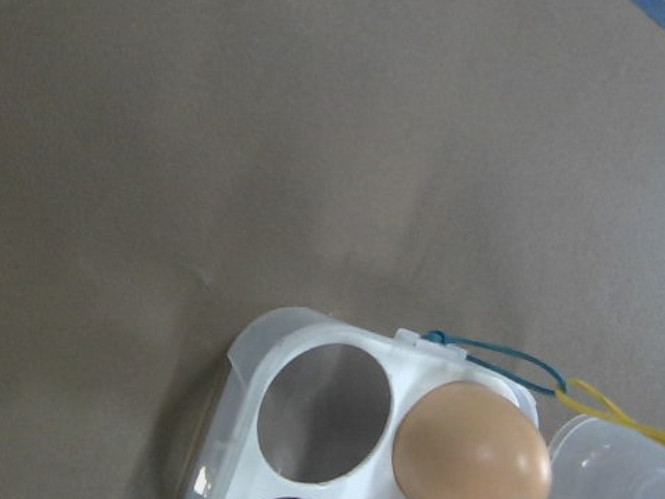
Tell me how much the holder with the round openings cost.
Can't tell from the photo.
From this vantage point, how far off is the seated egg at (474,452)? I need it in m.
Approximately 0.185m.
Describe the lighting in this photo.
The lighting is rather dim, with soft shadows on the brownish-grey surface.
How far is the surface at (614,287) from me, looking through this camera? I need it in m.
It's about 0.268m away.
Work out how far the surface at (592,166) is from the seated egg at (474,452). I need it in m.
It comes to 0.131m.
Find the depth of the surface at (46,231). I need it in m.
0.179m or so.
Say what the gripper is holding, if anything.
No gripper visible, so can't tell.
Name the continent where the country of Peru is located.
Peru is located in South America.
